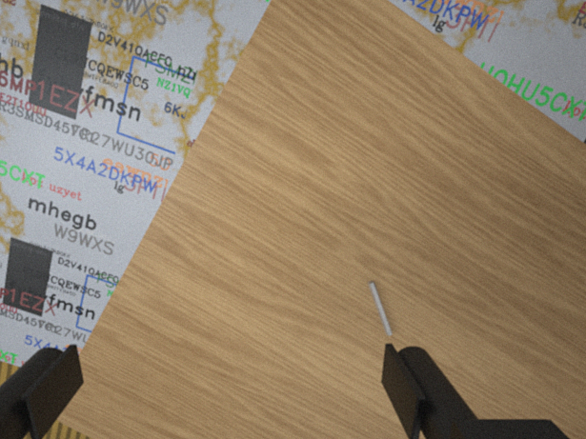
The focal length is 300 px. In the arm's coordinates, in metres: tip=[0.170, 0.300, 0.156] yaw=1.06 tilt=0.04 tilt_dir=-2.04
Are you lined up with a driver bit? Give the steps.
Driver bit: pixel (380, 308)
Going straight down, the gripper lands at: (254, 250)
Gap right in the picture ~ 0.087 m
Gap up in the picture ~ -0.041 m
Picture right, in the arm's axes = (cos(yaw), sin(yaw)) = (cos(1.06), sin(1.06)) = (0.489, 0.872)
Picture up, in the arm's axes = (-sin(yaw), cos(yaw)) = (-0.872, 0.489)
Move = gap right * picture right + gap up * picture up = 0.087 * (0.489, 0.872) + (-0.041) * (-0.872, 0.489) = (0.078, 0.056) m
Goal = tip + move = (0.170, 0.300) + (0.078, 0.056) = (0.248, 0.356) m
Distance to move = sqrt(0.078**2 + 0.056**2) = 0.096 m
Lined up (within 0.02 m)? 0.096 >= 0.02, so no
